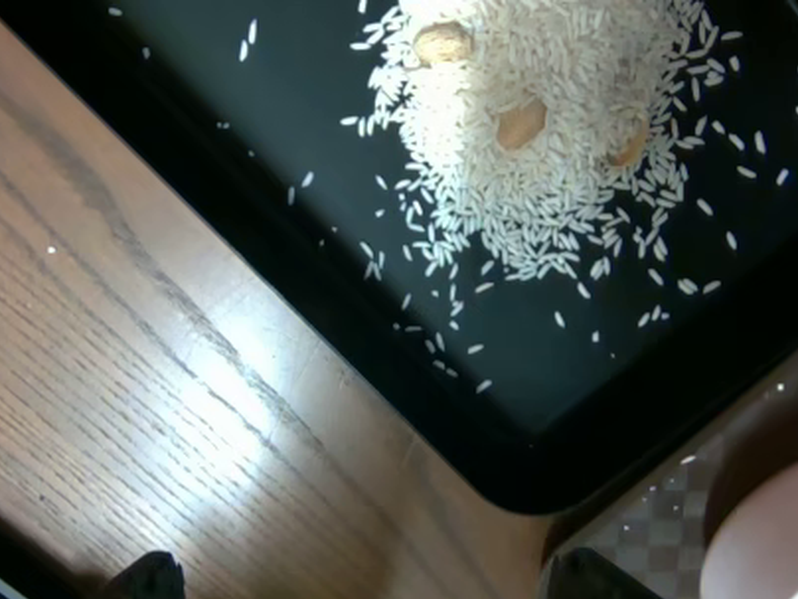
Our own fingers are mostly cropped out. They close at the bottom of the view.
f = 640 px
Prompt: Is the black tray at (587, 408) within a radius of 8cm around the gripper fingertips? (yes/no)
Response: no

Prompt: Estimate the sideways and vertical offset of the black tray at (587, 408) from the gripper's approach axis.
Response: right by 8.6cm, down by 5.2cm

